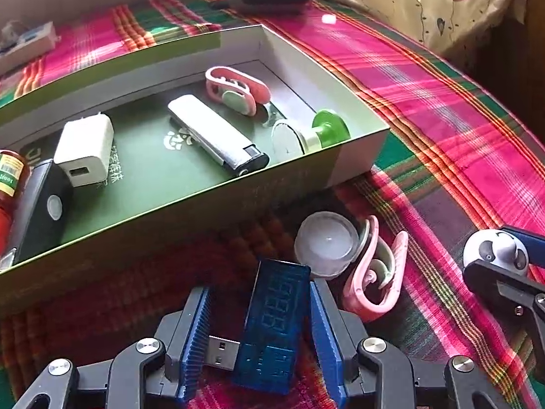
### Quick one: is the blue USB meter @ (x=272, y=330) under 0.04 meters wide?
Yes.

### From the green box @ (x=141, y=220), how far is the blue USB meter @ (x=272, y=330)?
Close to 0.064 meters.

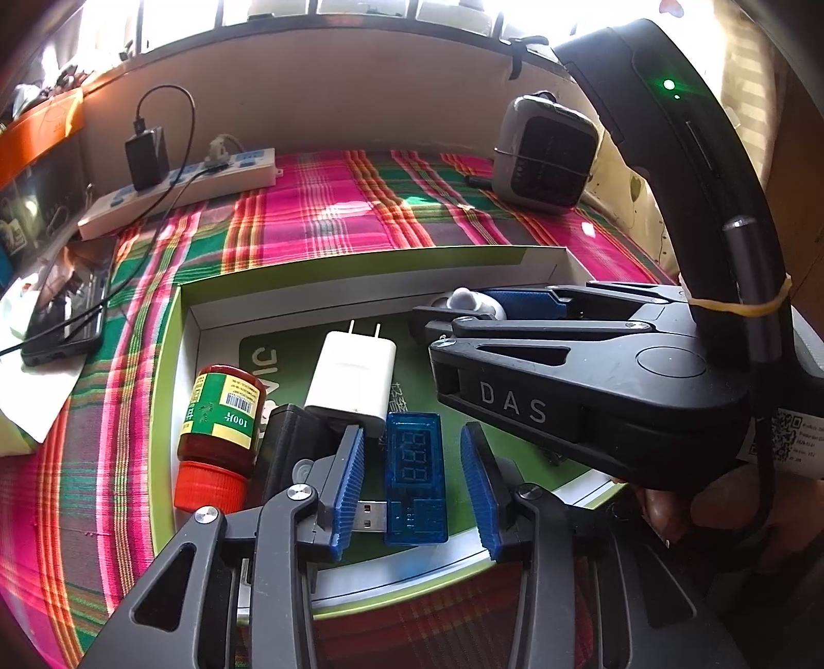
### From the green box @ (x=170, y=330), how far is the blue USB meter @ (x=415, y=484)?
Close to 0.122 meters.

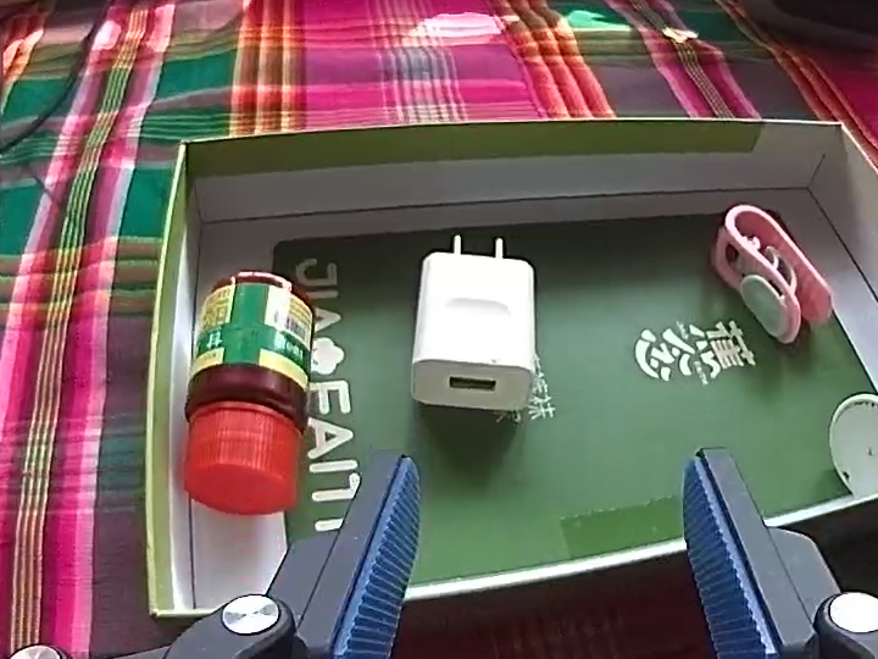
### From the shallow box lid @ (x=500, y=167), how far is the red-capped bottle @ (x=246, y=387)?
Close to 0.119 meters.

